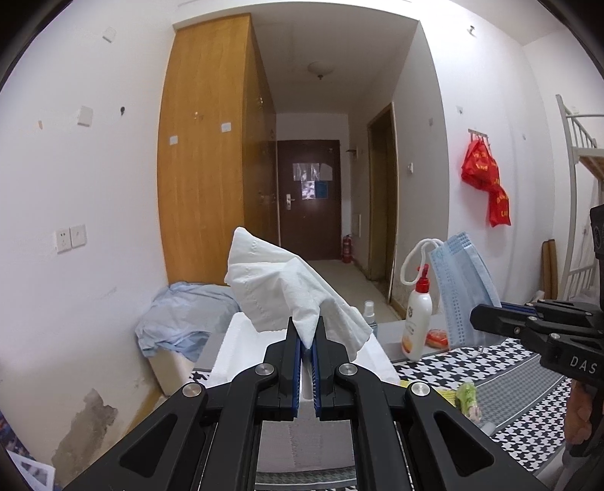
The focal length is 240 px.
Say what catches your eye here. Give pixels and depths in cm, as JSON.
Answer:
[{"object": "crumpled white tissue", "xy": [280, 283], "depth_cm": 12.0}, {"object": "mask", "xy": [463, 291], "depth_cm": 14.0}, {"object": "foam box", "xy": [234, 355], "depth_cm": 23.2}, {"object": "blue garment", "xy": [181, 317], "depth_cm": 106.7}]

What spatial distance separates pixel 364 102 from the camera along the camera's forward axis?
2676mm

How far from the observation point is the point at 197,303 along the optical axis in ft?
3.989

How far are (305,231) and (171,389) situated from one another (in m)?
3.226

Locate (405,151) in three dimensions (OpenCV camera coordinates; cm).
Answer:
(89.6, -83.1, 179.4)

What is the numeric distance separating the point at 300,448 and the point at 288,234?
379.8cm

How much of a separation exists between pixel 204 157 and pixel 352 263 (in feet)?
9.661

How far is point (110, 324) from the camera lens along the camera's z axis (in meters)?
0.784

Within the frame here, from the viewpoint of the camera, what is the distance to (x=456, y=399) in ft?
0.833

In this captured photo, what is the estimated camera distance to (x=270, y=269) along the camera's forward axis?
12.6 cm

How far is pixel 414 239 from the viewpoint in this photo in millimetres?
1763

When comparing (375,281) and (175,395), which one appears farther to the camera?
(375,281)

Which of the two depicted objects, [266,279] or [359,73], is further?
[359,73]

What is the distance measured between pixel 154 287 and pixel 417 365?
1.427 metres

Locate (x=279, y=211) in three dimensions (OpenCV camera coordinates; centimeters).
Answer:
(-37.3, -56.2, 387.3)

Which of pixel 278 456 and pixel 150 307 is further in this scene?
pixel 150 307

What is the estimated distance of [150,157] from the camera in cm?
116.6

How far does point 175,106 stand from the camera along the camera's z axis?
1.180m
